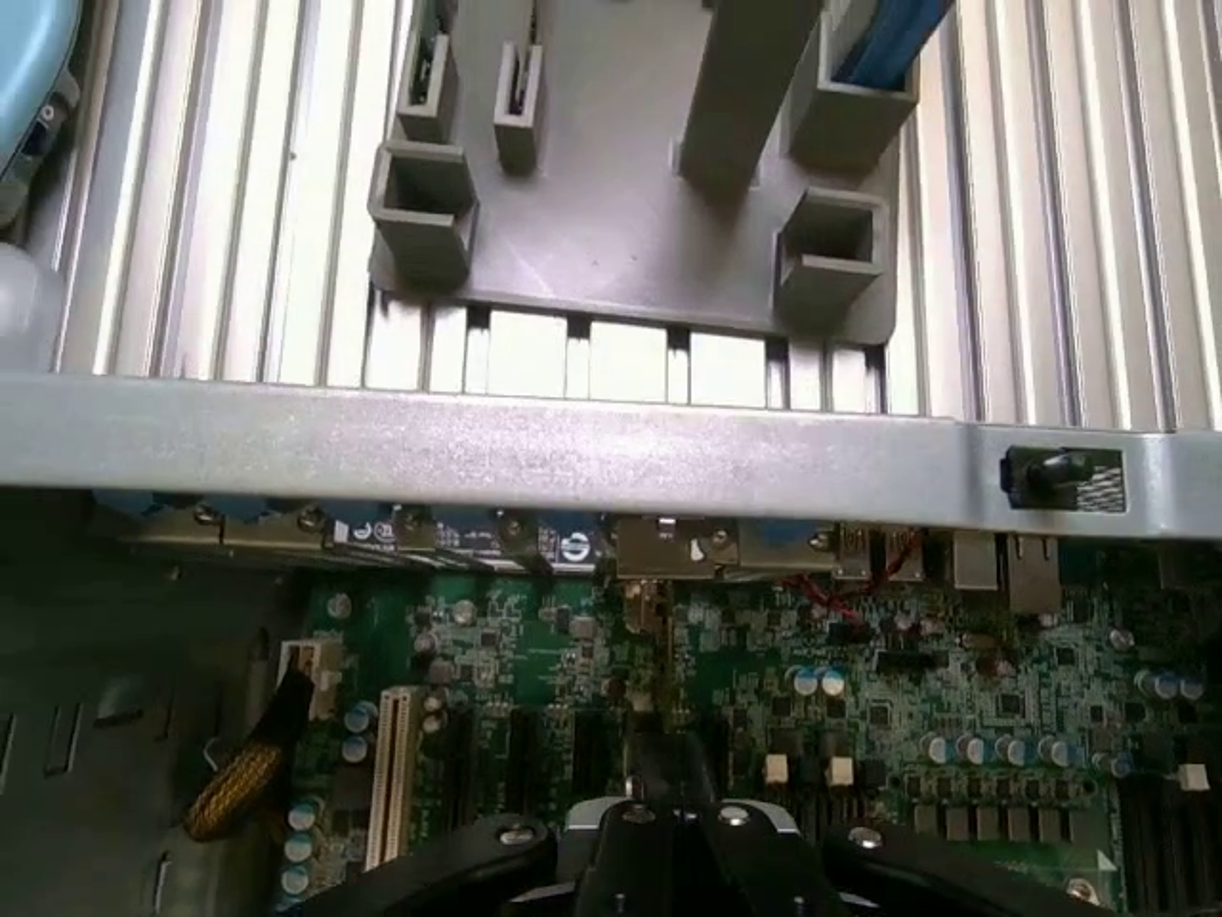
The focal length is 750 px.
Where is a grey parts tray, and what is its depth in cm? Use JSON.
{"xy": [592, 228], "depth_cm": 30.0}
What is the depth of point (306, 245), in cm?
29.9
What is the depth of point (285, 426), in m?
0.108
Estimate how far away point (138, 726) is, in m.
0.170
